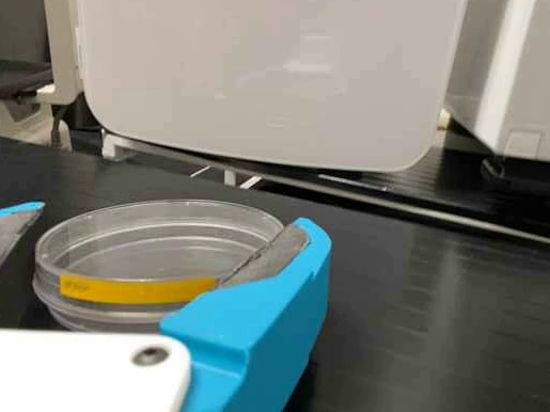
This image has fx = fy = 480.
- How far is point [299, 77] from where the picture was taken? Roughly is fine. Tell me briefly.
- Point [299, 77] is at a depth of 32 centimetres.
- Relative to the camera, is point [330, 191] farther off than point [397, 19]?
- yes
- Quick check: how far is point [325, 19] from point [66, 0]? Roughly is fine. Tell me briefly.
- From point [325, 19] to point [66, 0] it is 31 centimetres.
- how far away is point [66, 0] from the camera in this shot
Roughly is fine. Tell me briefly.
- The depth of point [66, 0] is 49 centimetres.
